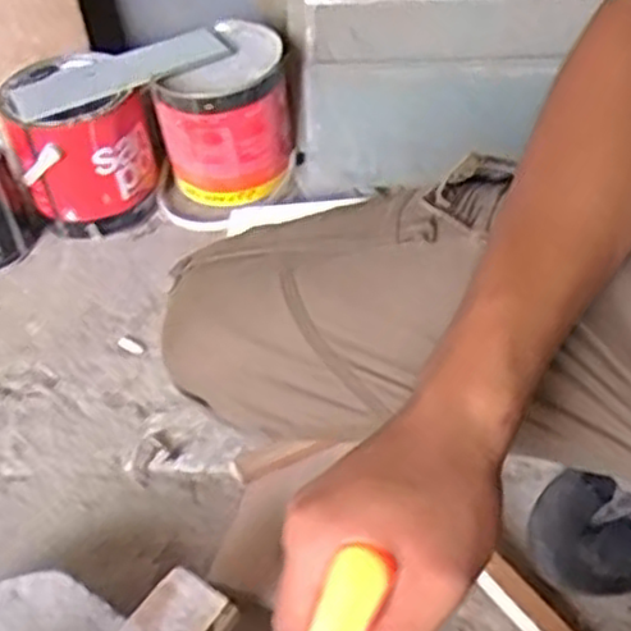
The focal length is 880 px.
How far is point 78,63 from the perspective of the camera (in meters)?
1.02

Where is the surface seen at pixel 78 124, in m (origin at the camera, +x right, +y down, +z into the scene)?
(-0.250, -0.201, 0.930)

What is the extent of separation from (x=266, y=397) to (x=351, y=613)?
219mm

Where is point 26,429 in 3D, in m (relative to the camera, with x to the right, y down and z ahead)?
(-0.270, 0.106, 0.830)

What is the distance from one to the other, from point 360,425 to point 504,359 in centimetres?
18.4

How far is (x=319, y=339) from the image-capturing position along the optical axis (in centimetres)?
53.1

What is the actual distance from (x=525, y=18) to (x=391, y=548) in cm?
82.6

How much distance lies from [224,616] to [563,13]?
77.3cm

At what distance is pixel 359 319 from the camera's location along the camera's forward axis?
1.691 ft

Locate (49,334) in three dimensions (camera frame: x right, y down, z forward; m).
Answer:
(-0.281, 0.020, 0.934)

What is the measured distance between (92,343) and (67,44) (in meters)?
0.43

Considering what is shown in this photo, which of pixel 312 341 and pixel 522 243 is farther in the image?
pixel 312 341

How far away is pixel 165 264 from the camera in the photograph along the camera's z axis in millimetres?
997

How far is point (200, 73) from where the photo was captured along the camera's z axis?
3.271 feet

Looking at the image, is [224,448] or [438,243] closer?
[438,243]

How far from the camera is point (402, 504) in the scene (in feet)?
1.12

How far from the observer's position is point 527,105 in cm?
102.4

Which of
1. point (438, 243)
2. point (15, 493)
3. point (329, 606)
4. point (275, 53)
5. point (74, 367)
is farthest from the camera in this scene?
point (275, 53)

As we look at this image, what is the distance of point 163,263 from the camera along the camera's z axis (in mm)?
996

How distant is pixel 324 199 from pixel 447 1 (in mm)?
266

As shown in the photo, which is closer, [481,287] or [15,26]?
[481,287]

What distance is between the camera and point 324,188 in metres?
1.04

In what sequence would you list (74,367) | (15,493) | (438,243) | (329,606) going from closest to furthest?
(329,606) → (438,243) → (15,493) → (74,367)
